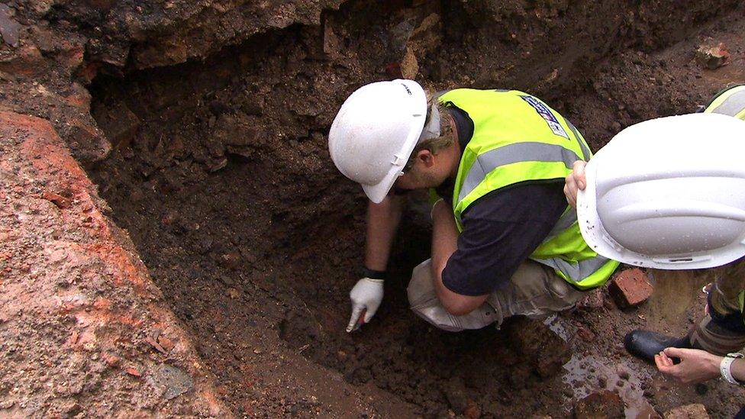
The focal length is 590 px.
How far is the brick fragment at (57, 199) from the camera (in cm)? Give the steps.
Edges: (42, 195), (71, 205)
Real size ≈ 8.5 cm
Size in the image = sqrt((71 - 42)^2 + (205 - 195)^2) = 31 px
Depth = focal length * real size / size in the image = 590 * 8.5 / 31 = 161.8 cm
